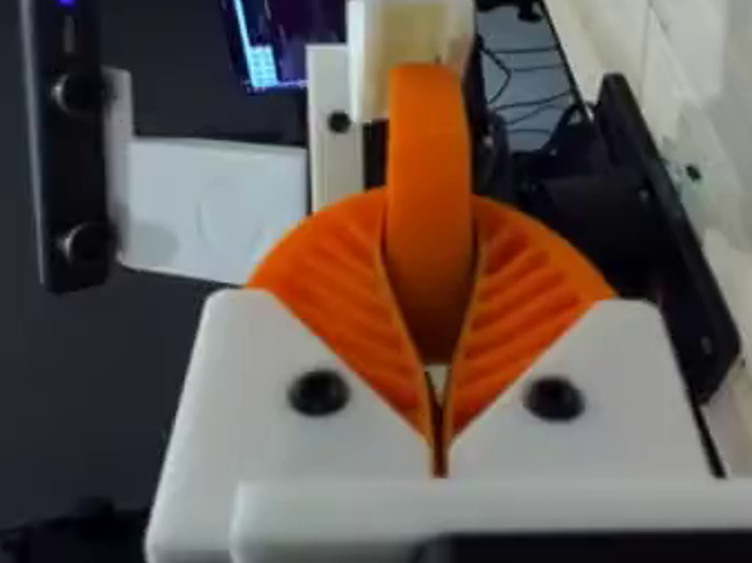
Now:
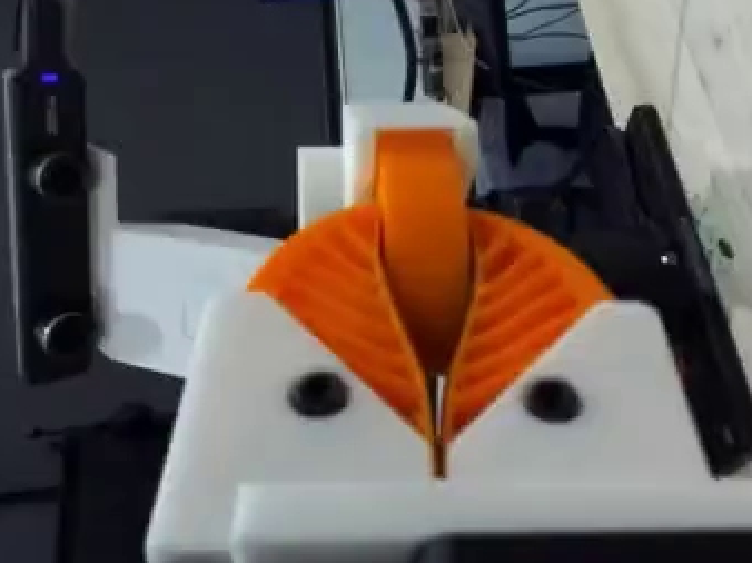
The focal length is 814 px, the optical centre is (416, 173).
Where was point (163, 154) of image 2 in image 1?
hidden
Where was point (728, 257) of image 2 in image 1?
[696, 180]
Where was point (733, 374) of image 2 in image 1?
[707, 291]
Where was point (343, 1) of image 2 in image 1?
hidden
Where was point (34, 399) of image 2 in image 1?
out of view
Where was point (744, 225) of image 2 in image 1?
[709, 146]
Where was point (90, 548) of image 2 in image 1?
out of view
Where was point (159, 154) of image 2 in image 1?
hidden
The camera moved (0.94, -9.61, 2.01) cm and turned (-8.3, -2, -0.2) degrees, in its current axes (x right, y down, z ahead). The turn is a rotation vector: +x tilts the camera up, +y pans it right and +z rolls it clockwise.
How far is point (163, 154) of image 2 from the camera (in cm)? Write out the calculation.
Same point in image 1: hidden, so can't triangulate
Depth ≈ 284.5 cm
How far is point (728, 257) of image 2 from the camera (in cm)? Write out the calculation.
Same point in image 1: (696, 180)
Lens distortion: small
Corrected for the turn = (696, 180) rotated by (8.3, 2, 0.2) degrees = (731, 62)
Shift in y = 62 − 257 = -195 px
Pixels from centre = 62 − 173 = -111 px
Depth = (focal length × move down − pixels from centre × move ahead) ÷ shift = (814 × (-9.61) − (-111) × 2.01) ÷ (-195) = (-7822.54 − (-223.11)) ÷ (-195) = -7599.43 ÷ (-195) = 39.0 cm
